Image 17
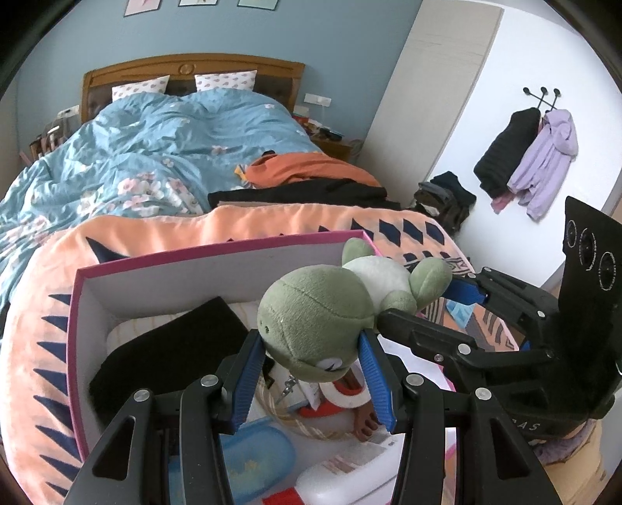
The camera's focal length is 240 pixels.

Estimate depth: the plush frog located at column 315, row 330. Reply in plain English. Looking through the camera, the plush frog located at column 315, row 330 is about 10.3 cm away.
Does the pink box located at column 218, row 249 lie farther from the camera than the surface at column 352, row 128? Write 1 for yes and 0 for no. 0
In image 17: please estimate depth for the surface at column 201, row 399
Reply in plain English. Measured from the camera, the surface at column 201, row 399 is 6.5 cm away.
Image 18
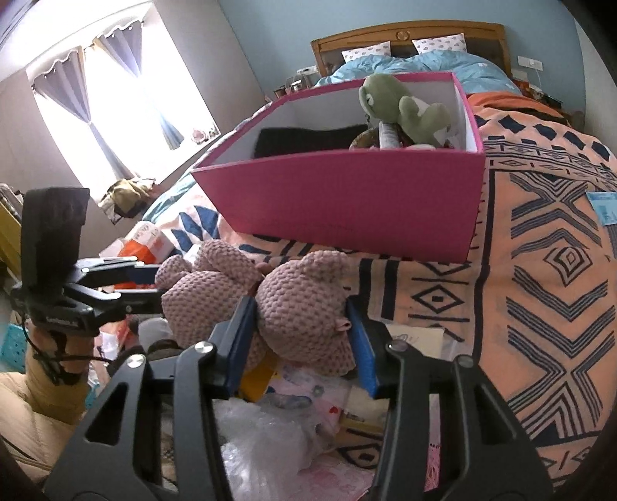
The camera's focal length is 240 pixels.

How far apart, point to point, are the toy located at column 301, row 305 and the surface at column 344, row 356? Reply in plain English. The toy located at column 301, row 305 and the surface at column 344, row 356 sit about 4.4 cm from each other.
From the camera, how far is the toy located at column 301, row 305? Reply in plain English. Relative to the camera, the toy located at column 301, row 305 sits at a depth of 10.5 cm.
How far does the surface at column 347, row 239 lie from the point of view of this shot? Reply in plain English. The estimated depth of the surface at column 347, row 239 from the camera is 22.1 cm.
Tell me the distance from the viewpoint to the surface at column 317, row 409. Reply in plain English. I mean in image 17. The surface at column 317, row 409 has a depth from the camera of 21.3 cm.
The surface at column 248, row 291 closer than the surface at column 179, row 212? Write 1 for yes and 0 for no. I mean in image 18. 1
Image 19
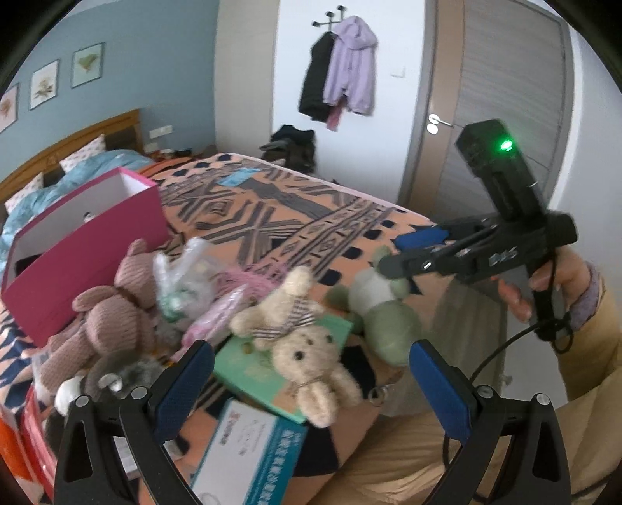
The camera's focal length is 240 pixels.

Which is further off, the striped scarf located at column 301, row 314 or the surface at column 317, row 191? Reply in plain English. Looking at the striped scarf located at column 301, row 314 and the surface at column 317, row 191, the one further back is the surface at column 317, row 191.
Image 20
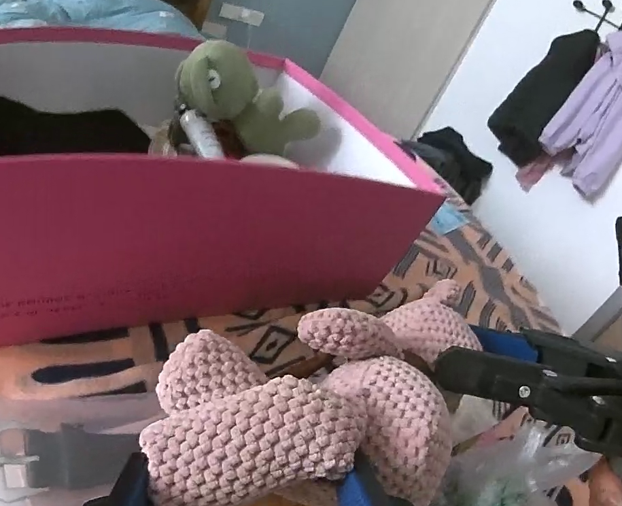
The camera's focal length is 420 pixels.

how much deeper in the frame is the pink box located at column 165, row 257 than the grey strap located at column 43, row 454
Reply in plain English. In this image, the pink box located at column 165, row 257 is behind the grey strap located at column 43, row 454 by roughly 8.3 cm.
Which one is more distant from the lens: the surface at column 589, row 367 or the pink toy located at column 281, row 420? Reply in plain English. Of the surface at column 589, row 367 and the pink toy located at column 281, row 420, the one farther from the camera is the surface at column 589, row 367.
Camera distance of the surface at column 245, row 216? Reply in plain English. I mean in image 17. In camera coordinates, the surface at column 245, row 216 has a depth of 38.7 cm.
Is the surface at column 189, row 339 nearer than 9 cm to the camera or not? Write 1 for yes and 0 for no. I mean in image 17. 0
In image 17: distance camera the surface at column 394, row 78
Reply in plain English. As far as I can tell, the surface at column 394, row 78 is 161.6 cm from the camera.
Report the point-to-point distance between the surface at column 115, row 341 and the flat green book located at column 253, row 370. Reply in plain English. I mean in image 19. The segment joining the surface at column 115, row 341 and the flat green book located at column 253, row 370 has a length of 12.5 cm.
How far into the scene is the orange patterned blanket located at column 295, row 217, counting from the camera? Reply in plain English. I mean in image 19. The depth of the orange patterned blanket located at column 295, row 217 is 43.2 cm.
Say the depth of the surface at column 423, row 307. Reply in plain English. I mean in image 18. Along the camera's viewing axis, the surface at column 423, row 307 is 16.4 cm out.
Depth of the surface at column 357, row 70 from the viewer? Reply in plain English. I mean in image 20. The z-distance from the camera to the surface at column 357, row 70 is 235.8 cm.
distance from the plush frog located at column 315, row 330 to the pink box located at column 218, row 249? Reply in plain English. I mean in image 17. The actual distance between the plush frog located at column 315, row 330 and the pink box located at column 218, row 249 is close to 13.5 cm.
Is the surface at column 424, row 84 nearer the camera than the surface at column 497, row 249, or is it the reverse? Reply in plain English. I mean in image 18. When the surface at column 424, row 84 and the surface at column 497, row 249 are compared by distance to the camera, the closer is the surface at column 497, row 249.
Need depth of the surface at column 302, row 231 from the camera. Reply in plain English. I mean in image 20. The surface at column 302, row 231 appears at a camera distance of 23.6 cm.
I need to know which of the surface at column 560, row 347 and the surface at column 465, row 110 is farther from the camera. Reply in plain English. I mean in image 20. Of the surface at column 560, row 347 and the surface at column 465, row 110, the one with the larger depth is the surface at column 465, row 110.
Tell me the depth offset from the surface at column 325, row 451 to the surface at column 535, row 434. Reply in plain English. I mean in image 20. From the camera, the surface at column 535, row 434 is more distant than the surface at column 325, row 451 by 6.7 cm.
